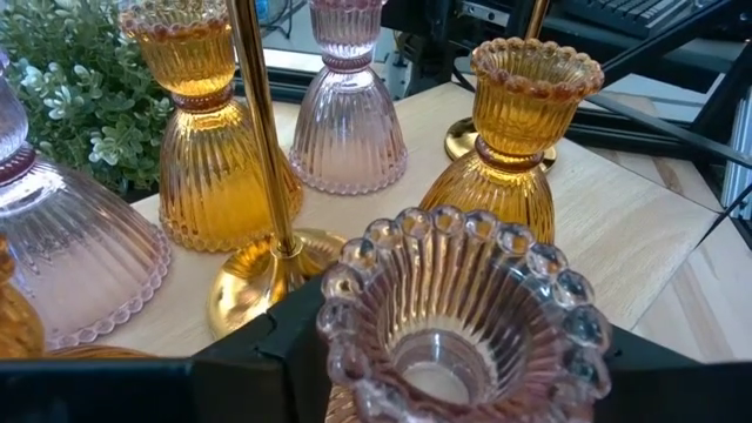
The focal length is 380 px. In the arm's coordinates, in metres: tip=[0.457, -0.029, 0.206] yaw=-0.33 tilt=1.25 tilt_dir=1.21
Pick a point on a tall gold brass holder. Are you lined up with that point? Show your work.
Tall gold brass holder: pixel (270, 268)
Going straight down, the gripper lands at: (398, 361)
Error right in the picture ≈ -0.049 m
Error up in the picture ≈ 0.023 m
Picture right, in the arm's axes = (cos(yaw), sin(yaw)) = (cos(-0.33), sin(-0.33)) = (0.946, -0.324)
Picture up, in the arm's axes = (-sin(yaw), cos(yaw)) = (0.324, 0.946)
Move = error right × picture right + error up × picture up = -0.049 × (0.946, -0.324) + 0.023 × (0.324, 0.946) = (-0.039, 0.038) m
New position = tip + move = (0.457, -0.029) + (-0.039, 0.038) = (0.418, 0.009) m
Distance to move = √((-0.039)² + 0.038²) = 0.054 m
Lined up (within 0.02 m)? 0.054 ≥ 0.02, so no
